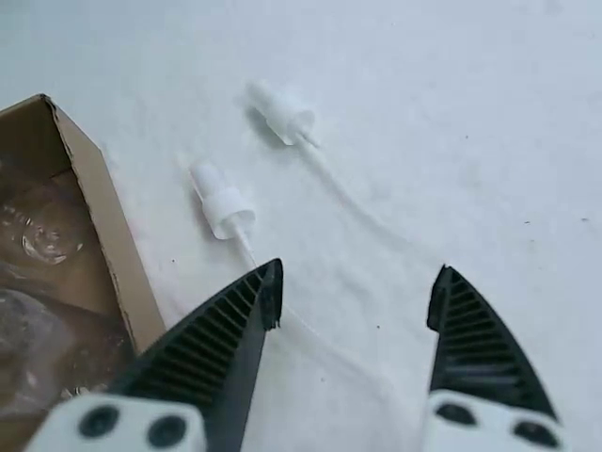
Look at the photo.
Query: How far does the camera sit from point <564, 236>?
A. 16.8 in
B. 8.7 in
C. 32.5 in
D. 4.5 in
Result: B
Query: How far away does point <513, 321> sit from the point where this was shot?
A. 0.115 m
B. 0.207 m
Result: B
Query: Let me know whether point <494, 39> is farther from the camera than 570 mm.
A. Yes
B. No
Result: B
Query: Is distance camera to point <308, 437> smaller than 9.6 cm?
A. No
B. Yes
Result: A
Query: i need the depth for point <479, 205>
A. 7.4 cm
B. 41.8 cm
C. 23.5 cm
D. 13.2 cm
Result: C
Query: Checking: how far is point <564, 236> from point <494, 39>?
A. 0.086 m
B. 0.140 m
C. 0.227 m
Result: B
